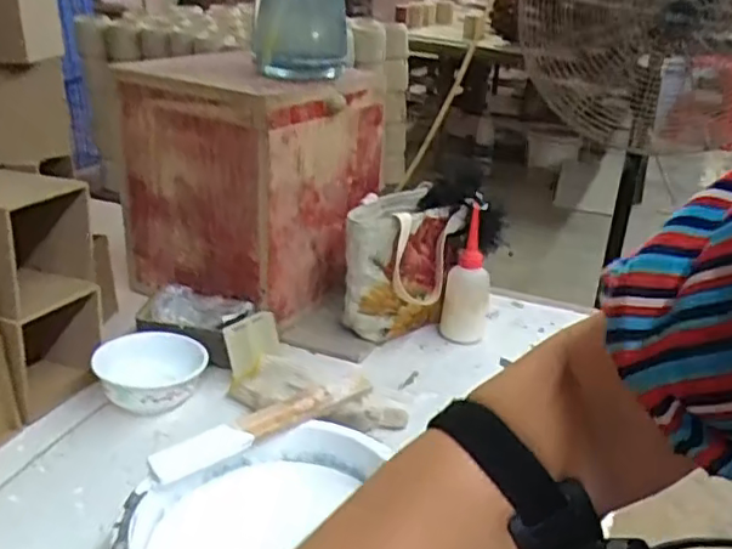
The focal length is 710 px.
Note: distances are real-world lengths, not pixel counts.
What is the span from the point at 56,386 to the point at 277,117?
1.319 ft

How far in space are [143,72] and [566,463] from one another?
755 millimetres

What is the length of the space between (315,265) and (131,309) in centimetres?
29.0

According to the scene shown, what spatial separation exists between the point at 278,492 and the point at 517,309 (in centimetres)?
50.0

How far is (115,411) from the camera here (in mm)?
751

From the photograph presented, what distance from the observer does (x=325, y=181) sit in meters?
0.917

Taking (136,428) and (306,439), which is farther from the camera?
(136,428)

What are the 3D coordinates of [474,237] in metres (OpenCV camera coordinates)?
(0.144, -0.049, 0.934)

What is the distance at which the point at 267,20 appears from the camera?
0.864m

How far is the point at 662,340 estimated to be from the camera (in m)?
0.239

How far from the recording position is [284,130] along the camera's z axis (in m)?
0.820

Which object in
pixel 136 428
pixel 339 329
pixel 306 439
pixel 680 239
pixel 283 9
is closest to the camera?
pixel 680 239

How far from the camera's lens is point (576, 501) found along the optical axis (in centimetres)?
29.1

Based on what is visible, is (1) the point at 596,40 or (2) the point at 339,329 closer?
(2) the point at 339,329

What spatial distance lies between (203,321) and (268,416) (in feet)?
0.840

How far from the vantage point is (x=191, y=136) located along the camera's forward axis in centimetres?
85.4

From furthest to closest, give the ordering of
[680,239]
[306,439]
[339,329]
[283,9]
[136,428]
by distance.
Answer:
1. [339,329]
2. [283,9]
3. [136,428]
4. [306,439]
5. [680,239]

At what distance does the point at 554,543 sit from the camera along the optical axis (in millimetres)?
292

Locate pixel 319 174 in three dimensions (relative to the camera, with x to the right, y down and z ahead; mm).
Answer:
(-57, -126, 894)

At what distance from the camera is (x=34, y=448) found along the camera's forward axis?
0.702m

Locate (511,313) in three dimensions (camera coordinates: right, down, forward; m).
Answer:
(0.207, 0.056, 0.997)

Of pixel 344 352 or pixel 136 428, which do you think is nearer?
pixel 136 428

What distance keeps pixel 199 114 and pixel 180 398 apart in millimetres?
322
